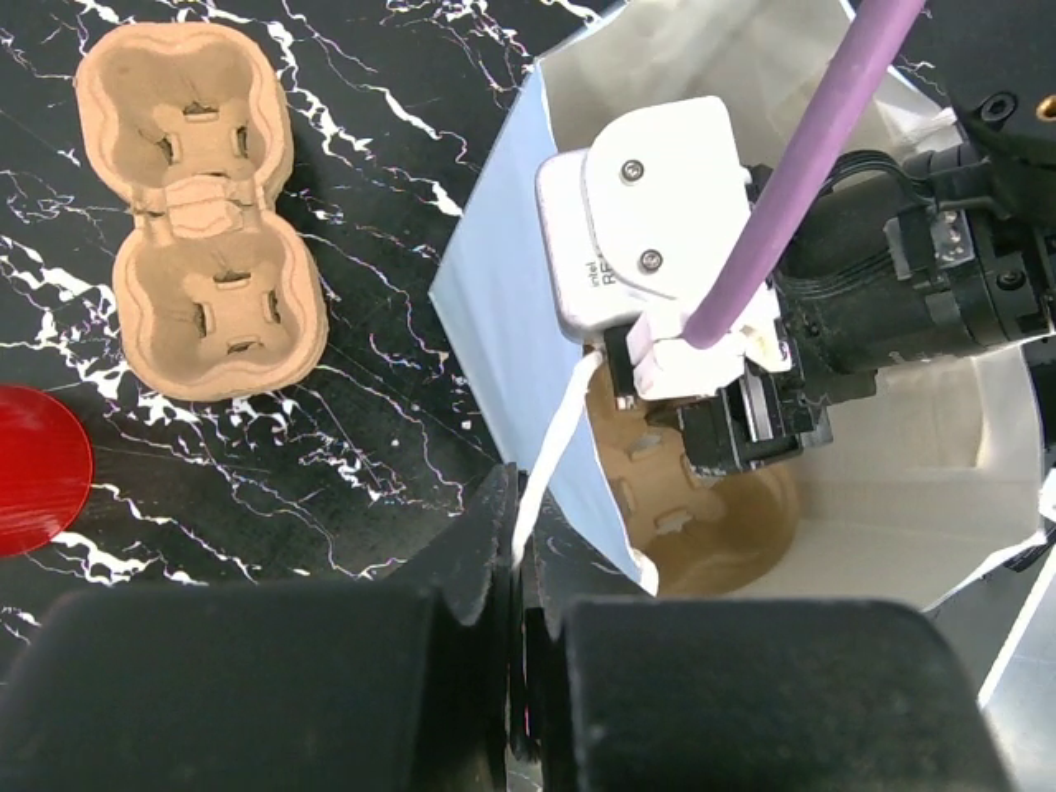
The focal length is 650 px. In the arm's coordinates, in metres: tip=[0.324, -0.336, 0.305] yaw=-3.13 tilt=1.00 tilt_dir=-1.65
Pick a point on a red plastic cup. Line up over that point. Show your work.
Red plastic cup: at (45, 452)
Going straight down, the gripper lands at: (466, 483)
Offset right in the picture ≈ -0.241 m
Offset up in the picture ≈ 0.015 m
Picture right, in the arm's axes = (cos(yaw), sin(yaw)) = (cos(-3.13), sin(-3.13)) = (-1.000, -0.012)
Picture up, in the arm's axes = (-sin(yaw), cos(yaw)) = (0.012, -1.000)
Move = offset right × picture right + offset up × picture up = -0.241 × (-1.000, -0.012) + 0.015 × (0.012, -1.000) = (0.241, -0.012) m
New position = tip + move = (0.324, -0.336) + (0.241, -0.012) = (0.565, -0.348) m
Length of the move = √(0.241² + (-0.012)²) = 0.241 m
Lined up before the move (within 0.02 m)? 0.241 ≥ 0.02, so no
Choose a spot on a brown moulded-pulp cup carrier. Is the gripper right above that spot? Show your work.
Brown moulded-pulp cup carrier: at (185, 116)
Going straight down, the gripper lands at: (466, 483)
Offset right in the picture ≈ -0.183 m
Offset up in the picture ≈ 0.226 m
Picture right, in the arm's axes = (cos(yaw), sin(yaw)) = (cos(-3.13), sin(-3.13)) = (-1.000, -0.012)
Picture up, in the arm's axes = (-sin(yaw), cos(yaw)) = (0.012, -1.000)
Move = offset right × picture right + offset up × picture up = -0.183 × (-1.000, -0.012) + 0.226 × (0.012, -1.000) = (0.186, -0.224) m
New position = tip + move = (0.324, -0.336) + (0.186, -0.224) = (0.510, -0.560) m
Length of the move = √(0.186² + (-0.224)²) = 0.291 m
Lined up (within 0.02 m)? 0.291 ≥ 0.02, so no
